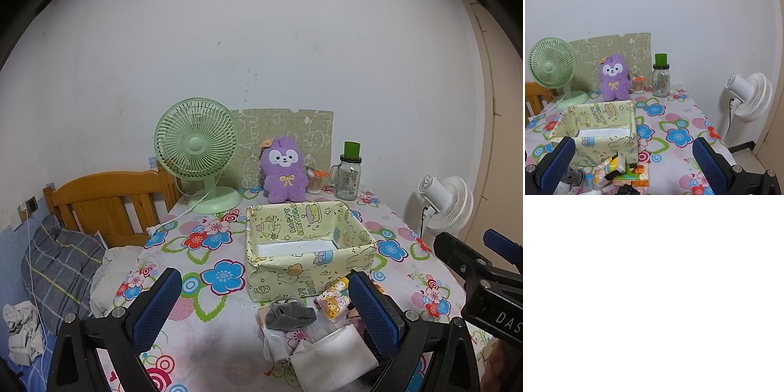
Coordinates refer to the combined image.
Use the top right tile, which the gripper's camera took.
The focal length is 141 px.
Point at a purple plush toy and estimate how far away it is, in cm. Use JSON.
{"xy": [615, 77], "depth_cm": 60.9}
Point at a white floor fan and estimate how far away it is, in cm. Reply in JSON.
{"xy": [749, 96], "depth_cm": 55.1}
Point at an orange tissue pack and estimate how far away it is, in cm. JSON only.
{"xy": [634, 174], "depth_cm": 25.2}
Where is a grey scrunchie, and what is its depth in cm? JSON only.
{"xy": [572, 174], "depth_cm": 24.9}
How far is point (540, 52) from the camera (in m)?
0.446
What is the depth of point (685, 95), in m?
0.619
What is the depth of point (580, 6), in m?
0.567
